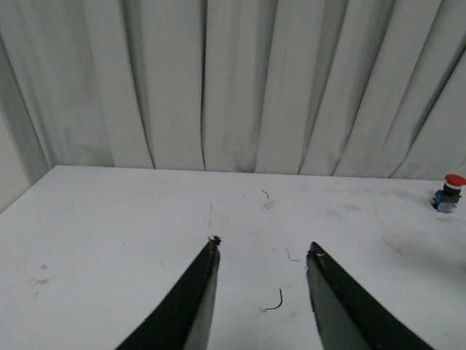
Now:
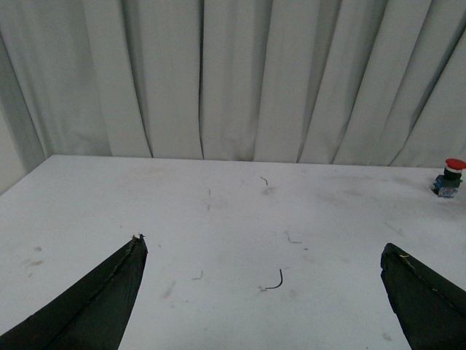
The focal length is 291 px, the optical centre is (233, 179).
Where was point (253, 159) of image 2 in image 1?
[254, 170]
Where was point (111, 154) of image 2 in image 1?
[114, 164]
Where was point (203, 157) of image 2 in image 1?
[205, 169]
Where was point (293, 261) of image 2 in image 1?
[292, 280]
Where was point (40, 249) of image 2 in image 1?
[45, 267]
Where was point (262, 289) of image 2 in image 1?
[262, 309]
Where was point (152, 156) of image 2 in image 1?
[154, 167]
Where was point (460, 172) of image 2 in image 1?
[459, 188]
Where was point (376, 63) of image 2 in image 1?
[378, 80]
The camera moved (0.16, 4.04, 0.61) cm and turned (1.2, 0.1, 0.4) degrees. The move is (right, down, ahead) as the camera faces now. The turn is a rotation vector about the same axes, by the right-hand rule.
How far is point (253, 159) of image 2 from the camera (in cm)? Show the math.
Match in image 1: (254, 170)
Lens distortion: small
Corrected for the turn = (254, 170) rotated by (-1.2, -0.1, -0.4) degrees = (253, 176)
Disparity in y = 176 - 159 = 17 px
Pixels from centre = 176 - 179 = -3 px
Depth = (focal length * move down - pixels from centre * move ahead) / disparity = (291 * 4.04 - (-3) * 0.61) / 17 = (1175.64 - (-1.83)) / 17 = 1177.47 / 17 = 69.3 cm
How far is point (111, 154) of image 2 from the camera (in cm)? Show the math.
Match in image 1: (114, 164)
Lens distortion: small
Corrected for the turn = (114, 164) rotated by (-1.2, -0.1, -0.4) degrees = (113, 171)
Disparity in y = 171 - 154 = 17 px
Pixels from centre = 171 - 179 = -8 px
Depth = (focal length * move down - pixels from centre * move ahead) / disparity = (291 * 4.04 - (-8) * 0.61) / 17 = (1175.64 - (-4.88)) / 17 = 1180.52 / 17 = 69.4 cm
